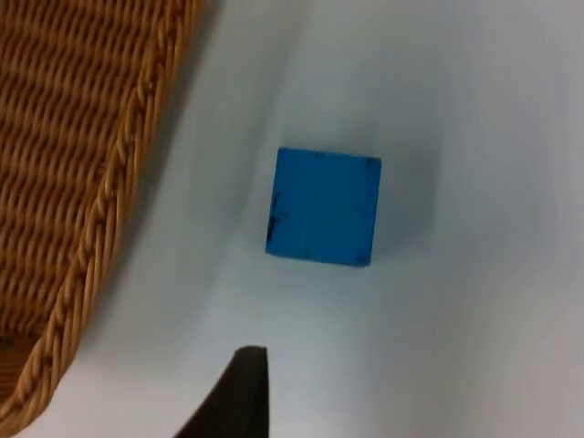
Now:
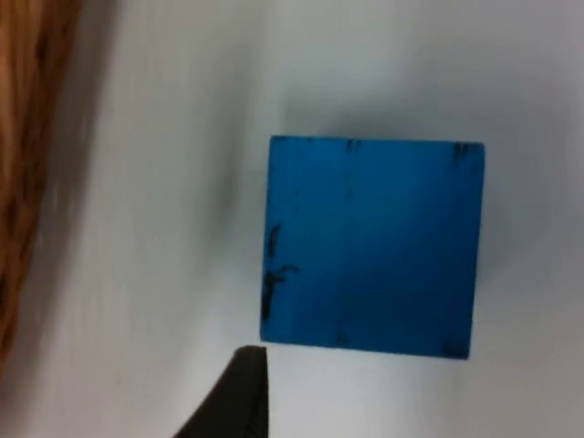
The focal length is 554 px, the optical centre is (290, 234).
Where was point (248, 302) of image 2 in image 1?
[251, 254]
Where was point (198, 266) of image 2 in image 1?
[223, 232]
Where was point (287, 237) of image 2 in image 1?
[283, 198]
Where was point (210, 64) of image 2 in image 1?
[241, 117]
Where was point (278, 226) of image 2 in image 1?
[279, 193]
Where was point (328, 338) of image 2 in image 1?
[299, 250]
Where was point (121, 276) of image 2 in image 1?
[175, 235]
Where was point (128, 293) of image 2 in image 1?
[178, 245]
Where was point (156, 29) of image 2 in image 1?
[212, 95]
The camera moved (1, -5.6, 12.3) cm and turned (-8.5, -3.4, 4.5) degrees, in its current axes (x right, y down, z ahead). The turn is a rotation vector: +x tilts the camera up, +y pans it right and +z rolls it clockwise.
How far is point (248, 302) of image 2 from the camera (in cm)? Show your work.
Match in image 1: (251, 254)
Lens distortion: small
With the camera's turn undone = (251, 254) rotated by (8.5, 3.4, -4.5) degrees = (282, 173)
Shift in y = 173 - 302 = -129 px
Pixels from centre = 173 - 234 = -61 px
Depth = (focal length · move down - pixels from centre · move ahead) / shift = (554 · (-5.6) - (-61) · 12.3) / (-129) = (-3102.4 - (-750.3)) / (-129) = -2352.1 / (-129) = 18.2 cm
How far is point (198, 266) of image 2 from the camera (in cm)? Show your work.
Match in image 1: (223, 232)
Lens distortion: small
With the camera's turn undone = (223, 232) rotated by (8.5, 3.4, -4.5) degrees = (252, 153)
Shift in y = 153 - 266 = -113 px
Pixels from centre = 153 - 234 = -81 px
Depth = (focal length · move down - pixels from centre · move ahead) / shift = (554 · (-5.6) - (-81) · 12.3) / (-113) = (-3102.4 - (-996.3)) / (-113) = -2106.1 / (-113) = 18.6 cm
